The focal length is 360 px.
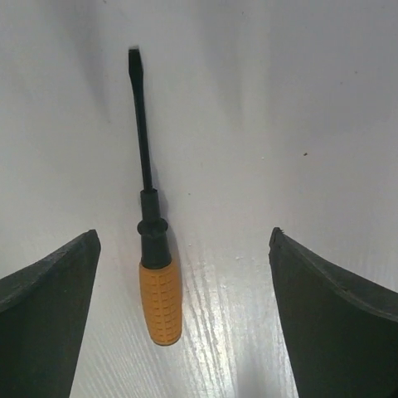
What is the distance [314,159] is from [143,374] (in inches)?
7.77

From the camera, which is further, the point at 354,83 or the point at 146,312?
the point at 146,312

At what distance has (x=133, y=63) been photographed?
0.525ft

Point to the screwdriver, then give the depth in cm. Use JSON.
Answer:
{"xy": [152, 224], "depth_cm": 19.0}

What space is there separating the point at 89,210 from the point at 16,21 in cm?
9.7

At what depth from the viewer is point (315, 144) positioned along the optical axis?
177 mm

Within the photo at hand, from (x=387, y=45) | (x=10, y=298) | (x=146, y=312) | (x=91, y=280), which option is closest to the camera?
(x=10, y=298)

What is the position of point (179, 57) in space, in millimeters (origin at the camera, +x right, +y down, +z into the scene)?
(-9, -63, 159)

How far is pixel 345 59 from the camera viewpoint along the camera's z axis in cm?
15.9

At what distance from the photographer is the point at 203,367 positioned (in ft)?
0.84

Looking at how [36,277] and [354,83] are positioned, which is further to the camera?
[354,83]

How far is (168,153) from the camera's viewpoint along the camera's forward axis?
0.592ft

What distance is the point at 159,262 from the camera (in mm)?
192

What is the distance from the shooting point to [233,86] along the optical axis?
16.5 cm

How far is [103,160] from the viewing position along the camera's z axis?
0.599ft

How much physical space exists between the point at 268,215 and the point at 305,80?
0.07 metres

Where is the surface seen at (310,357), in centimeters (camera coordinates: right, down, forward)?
(3.1, 4.4, 10.0)

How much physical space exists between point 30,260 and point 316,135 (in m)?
0.18
